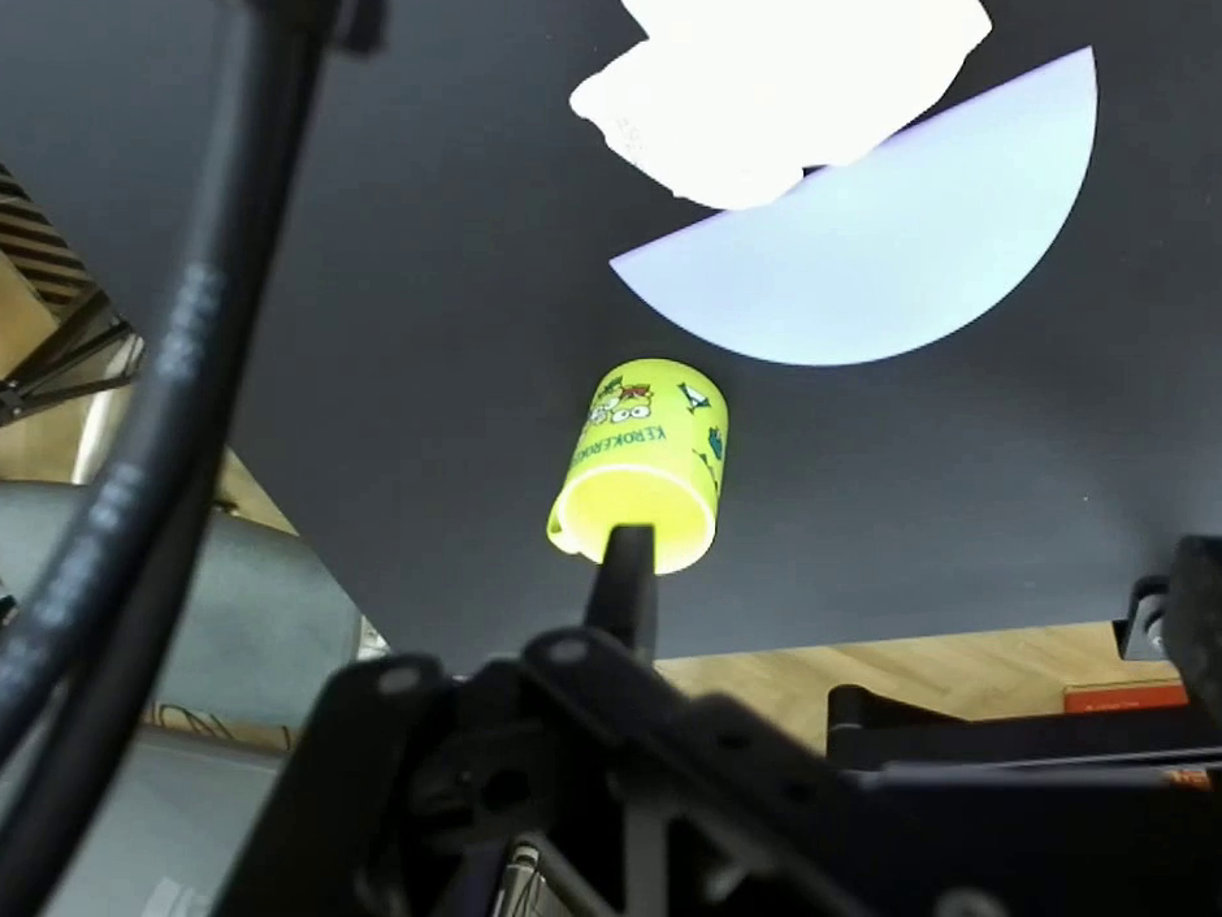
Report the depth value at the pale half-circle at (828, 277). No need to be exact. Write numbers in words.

twenty inches

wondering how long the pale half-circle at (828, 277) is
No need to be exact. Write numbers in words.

nine inches

